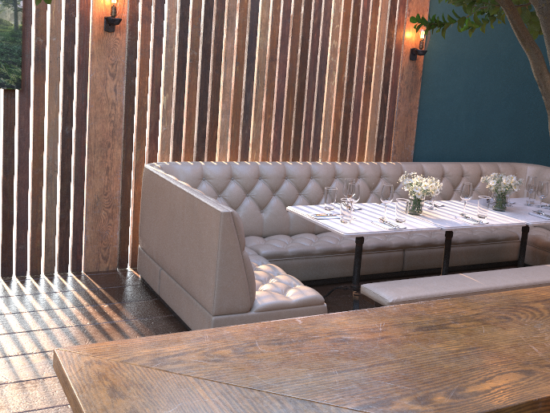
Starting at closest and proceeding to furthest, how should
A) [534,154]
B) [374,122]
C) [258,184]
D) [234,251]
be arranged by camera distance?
[234,251] → [258,184] → [374,122] → [534,154]

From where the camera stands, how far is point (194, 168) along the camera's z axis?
547 centimetres

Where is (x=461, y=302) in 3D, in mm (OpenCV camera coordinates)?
(597, 308, 2252)

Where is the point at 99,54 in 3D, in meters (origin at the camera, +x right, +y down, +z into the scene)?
(-1.26, -1.10, 5.16)

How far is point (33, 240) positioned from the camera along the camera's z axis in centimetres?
526

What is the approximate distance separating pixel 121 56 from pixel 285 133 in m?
1.50

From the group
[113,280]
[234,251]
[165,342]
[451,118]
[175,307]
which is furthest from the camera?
[451,118]

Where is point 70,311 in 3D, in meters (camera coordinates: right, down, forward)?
(-1.31, 0.67, 4.68)

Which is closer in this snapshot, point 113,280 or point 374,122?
point 113,280

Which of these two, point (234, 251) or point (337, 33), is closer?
point (234, 251)

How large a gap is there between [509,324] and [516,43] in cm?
557

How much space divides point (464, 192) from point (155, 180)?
7.31ft

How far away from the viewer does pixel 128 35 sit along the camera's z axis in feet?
17.1

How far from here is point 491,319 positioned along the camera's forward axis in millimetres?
2115

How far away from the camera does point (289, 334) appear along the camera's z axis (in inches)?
75.2

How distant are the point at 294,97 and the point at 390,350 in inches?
170

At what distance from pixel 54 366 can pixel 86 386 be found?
0.69ft

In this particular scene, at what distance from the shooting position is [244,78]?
18.8 feet

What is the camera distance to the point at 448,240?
532 centimetres

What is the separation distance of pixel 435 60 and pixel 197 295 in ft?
11.8

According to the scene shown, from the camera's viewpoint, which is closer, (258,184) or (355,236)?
(355,236)

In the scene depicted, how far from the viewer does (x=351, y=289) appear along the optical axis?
16.5 feet

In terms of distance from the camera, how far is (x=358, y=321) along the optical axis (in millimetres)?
2034
